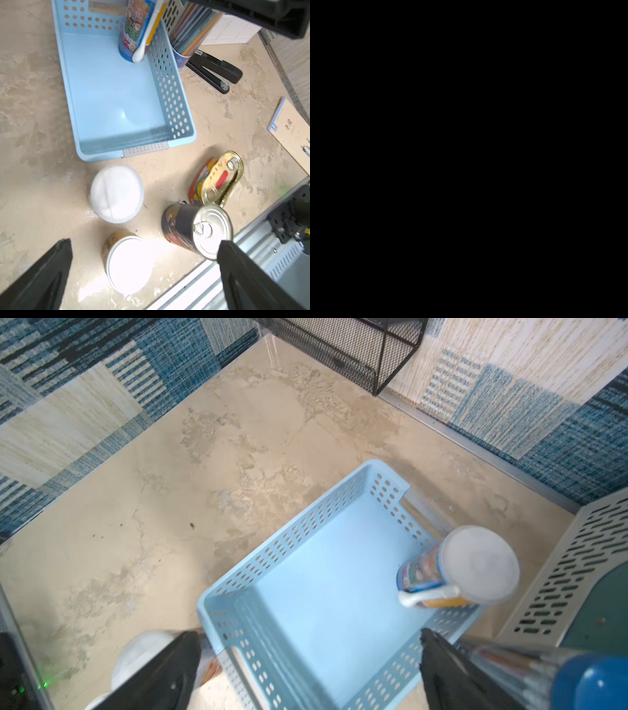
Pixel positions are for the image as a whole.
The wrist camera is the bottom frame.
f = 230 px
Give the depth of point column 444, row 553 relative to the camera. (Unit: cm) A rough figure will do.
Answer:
Approximately 22 cm
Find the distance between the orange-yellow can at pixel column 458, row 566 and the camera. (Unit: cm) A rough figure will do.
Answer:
Approximately 21 cm
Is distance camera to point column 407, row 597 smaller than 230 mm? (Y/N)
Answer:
N
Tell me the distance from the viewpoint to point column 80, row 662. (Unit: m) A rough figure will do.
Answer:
Approximately 0.34 m
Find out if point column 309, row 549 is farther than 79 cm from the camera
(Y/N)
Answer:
N
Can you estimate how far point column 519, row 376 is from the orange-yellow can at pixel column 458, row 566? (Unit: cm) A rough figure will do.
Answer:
Approximately 32 cm
